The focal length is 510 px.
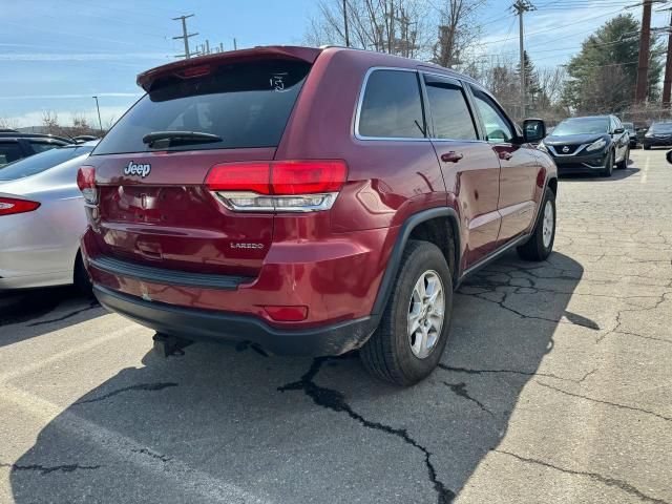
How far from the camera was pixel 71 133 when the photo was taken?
1609 inches

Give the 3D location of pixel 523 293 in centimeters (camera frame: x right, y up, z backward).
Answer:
(169, -37, -461)

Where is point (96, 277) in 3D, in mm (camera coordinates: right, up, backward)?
(-1420, -152, -3025)

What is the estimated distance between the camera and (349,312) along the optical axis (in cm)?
240

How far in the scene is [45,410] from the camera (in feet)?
9.68

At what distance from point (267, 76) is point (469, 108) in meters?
1.96

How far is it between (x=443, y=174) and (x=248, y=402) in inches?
69.8

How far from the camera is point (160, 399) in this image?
3.00 meters

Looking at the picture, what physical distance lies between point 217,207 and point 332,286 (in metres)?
0.63

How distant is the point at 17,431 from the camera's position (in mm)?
2742

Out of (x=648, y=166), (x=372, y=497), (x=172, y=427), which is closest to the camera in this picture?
(x=372, y=497)

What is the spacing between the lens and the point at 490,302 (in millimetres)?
4402

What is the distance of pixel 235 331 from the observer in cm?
235

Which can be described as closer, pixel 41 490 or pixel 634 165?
pixel 41 490

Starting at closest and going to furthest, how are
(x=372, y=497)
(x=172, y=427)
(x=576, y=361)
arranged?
1. (x=372, y=497)
2. (x=172, y=427)
3. (x=576, y=361)

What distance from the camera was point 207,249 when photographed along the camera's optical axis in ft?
7.91

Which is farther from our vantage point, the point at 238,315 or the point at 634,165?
the point at 634,165

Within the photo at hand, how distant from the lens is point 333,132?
2.39m

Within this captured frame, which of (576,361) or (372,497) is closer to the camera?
(372,497)

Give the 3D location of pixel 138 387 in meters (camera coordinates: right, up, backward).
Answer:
(-1.22, -0.84, -3.16)

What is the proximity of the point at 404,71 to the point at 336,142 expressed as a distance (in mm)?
1086

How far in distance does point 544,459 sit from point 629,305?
243cm

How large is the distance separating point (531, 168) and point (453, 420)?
3056 millimetres
